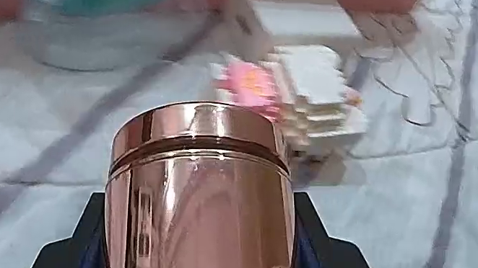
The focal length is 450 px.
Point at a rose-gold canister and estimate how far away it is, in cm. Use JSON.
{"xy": [199, 202], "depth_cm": 8.7}
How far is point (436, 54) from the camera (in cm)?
22.2
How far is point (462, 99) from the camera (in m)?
0.200
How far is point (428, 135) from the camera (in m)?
0.177
